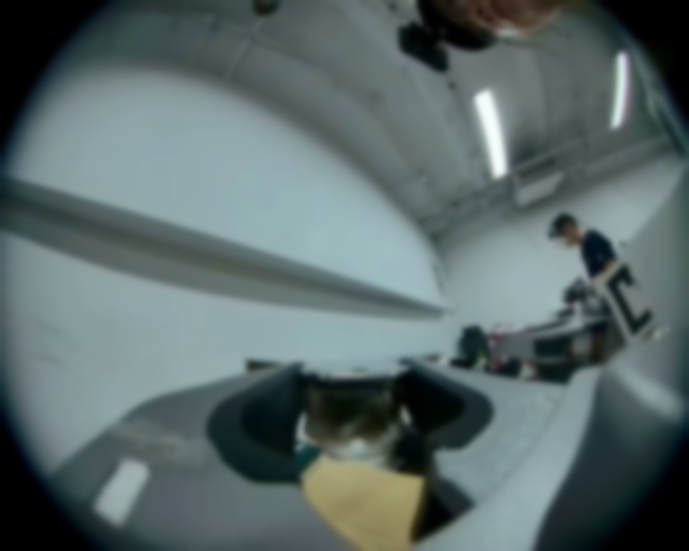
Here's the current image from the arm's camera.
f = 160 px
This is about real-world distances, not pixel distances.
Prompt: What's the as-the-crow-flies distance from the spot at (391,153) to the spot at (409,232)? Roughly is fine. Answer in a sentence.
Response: Measured in 3D, the distance from the spot at (391,153) to the spot at (409,232) is 1.0 m.

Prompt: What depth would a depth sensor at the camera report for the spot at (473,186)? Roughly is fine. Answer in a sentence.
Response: The distance between the lens and the spot at (473,186) is 2.1 m.

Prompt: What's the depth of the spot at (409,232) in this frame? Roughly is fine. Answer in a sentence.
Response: The spot at (409,232) lies at roughly 2.0 m from the camera.

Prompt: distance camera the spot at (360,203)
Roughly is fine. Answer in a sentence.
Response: Relative to the camera, the spot at (360,203) sits at a depth of 1.3 m.

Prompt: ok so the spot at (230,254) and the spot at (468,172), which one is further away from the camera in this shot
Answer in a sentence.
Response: Of the spot at (230,254) and the spot at (468,172), the one farther from the camera is the spot at (468,172).

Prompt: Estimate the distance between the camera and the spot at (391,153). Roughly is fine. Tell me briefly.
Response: The depth of the spot at (391,153) is 1.6 m.

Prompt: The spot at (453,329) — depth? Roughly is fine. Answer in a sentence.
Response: The camera is separated from the spot at (453,329) by 2.4 m.

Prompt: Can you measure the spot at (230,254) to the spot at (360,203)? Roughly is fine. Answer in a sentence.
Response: The distance from the spot at (230,254) to the spot at (360,203) is 1.1 m.

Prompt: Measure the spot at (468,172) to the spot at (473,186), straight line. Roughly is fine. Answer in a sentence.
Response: Measured in 3D, the distance from the spot at (468,172) to the spot at (473,186) is 0.3 m.

